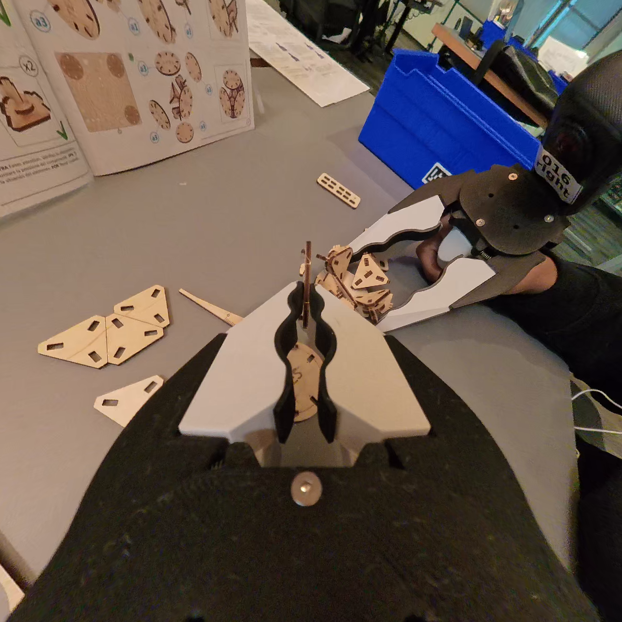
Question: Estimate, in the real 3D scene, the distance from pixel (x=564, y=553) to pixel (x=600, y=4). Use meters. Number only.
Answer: 7.206

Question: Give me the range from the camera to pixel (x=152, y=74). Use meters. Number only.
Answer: 0.186

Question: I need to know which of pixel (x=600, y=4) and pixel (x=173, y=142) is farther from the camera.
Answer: pixel (x=600, y=4)

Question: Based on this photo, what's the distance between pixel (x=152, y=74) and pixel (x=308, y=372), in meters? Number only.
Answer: 0.239

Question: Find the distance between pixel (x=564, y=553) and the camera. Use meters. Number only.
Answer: 0.193

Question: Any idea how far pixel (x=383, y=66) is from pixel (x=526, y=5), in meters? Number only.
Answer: 3.145

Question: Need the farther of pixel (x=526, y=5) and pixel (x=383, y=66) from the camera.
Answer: pixel (x=526, y=5)

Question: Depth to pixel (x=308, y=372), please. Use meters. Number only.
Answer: 0.178

